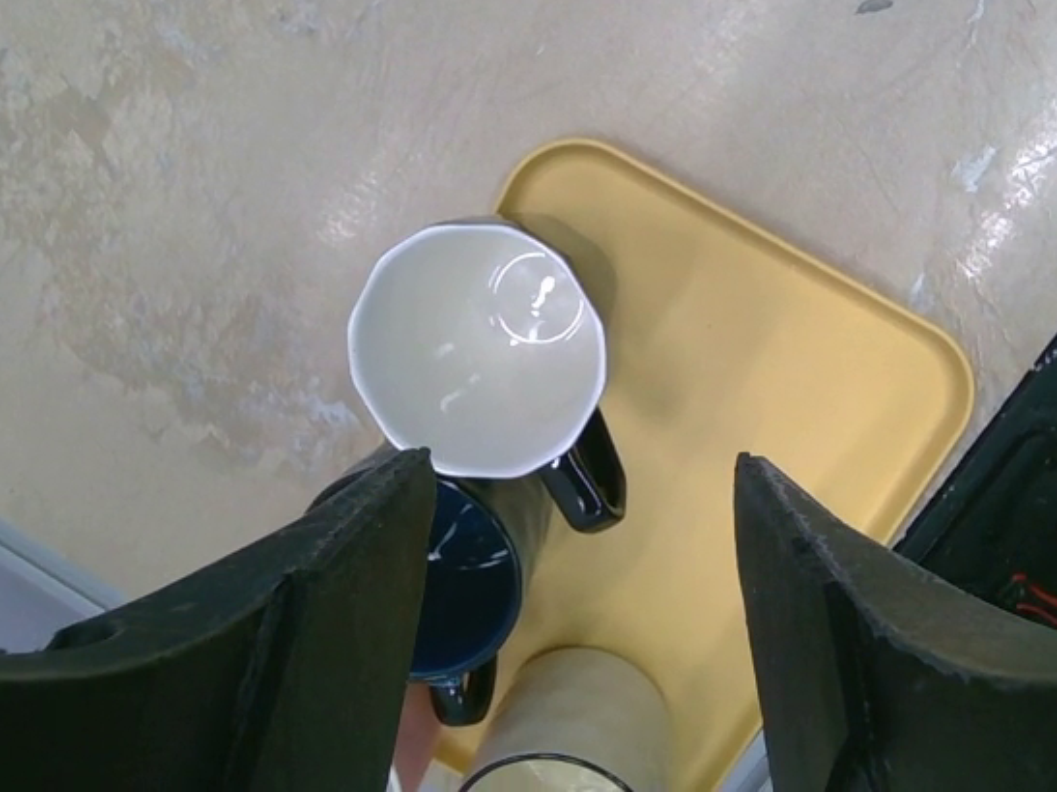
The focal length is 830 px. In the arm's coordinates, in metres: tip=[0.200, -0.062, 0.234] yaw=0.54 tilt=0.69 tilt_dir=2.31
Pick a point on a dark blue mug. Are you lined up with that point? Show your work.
Dark blue mug: at (460, 590)
Going straight down, the gripper lands at: (684, 309)
Error right in the image ≈ -0.085 m
Error up in the image ≈ -0.112 m
Image right, in the arm's axes = (cos(yaw), sin(yaw)) = (cos(0.54), sin(0.54)) = (0.858, 0.514)
Image up, in the arm's axes = (-sin(yaw), cos(yaw)) = (-0.514, 0.858)
Move = error right × image right + error up × image up = -0.085 × (0.858, 0.514) + (-0.112) × (-0.514, 0.858) = (-0.015, -0.140) m
Target = tip + move = (0.200, -0.062) + (-0.015, -0.140) = (0.185, -0.202) m
Distance to move = √((-0.015)² + (-0.140)²) = 0.141 m
Lined up (within 0.02 m)? 0.141 ≥ 0.02, so no
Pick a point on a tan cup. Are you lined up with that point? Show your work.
Tan cup: at (569, 715)
Going straight down, the gripper lands at: (684, 309)
Error right in the image ≈ -0.039 m
Error up in the image ≈ -0.162 m
Image right, in the arm's axes = (cos(yaw), sin(yaw)) = (cos(0.54), sin(0.54)) = (0.858, 0.514)
Image up, in the arm's axes = (-sin(yaw), cos(yaw)) = (-0.514, 0.858)
Move = error right × image right + error up × image up = -0.039 × (0.858, 0.514) + (-0.162) × (-0.514, 0.858) = (0.050, -0.159) m
Target = tip + move = (0.200, -0.062) + (0.050, -0.159) = (0.250, -0.221) m
Distance to move = √(0.050² + (-0.159)²) = 0.167 m
Lined up (within 0.02 m)? 0.167 ≥ 0.02, so no
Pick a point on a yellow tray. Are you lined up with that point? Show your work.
Yellow tray: at (802, 367)
Going straight down, the gripper lands at: (684, 309)
Error right in the image ≈ 0.052 m
Error up in the image ≈ -0.023 m
Image right, in the arm's axes = (cos(yaw), sin(yaw)) = (cos(0.54), sin(0.54)) = (0.858, 0.514)
Image up, in the arm's axes = (-sin(yaw), cos(yaw)) = (-0.514, 0.858)
Move = error right × image right + error up × image up = 0.052 × (0.858, 0.514) + (-0.023) × (-0.514, 0.858) = (0.056, 0.007) m
Target = tip + move = (0.200, -0.062) + (0.056, 0.007) = (0.256, -0.055) m
Distance to move = √(0.056² + 0.007²) = 0.056 m
Lined up (within 0.02 m)? 0.056 ≥ 0.02, so no
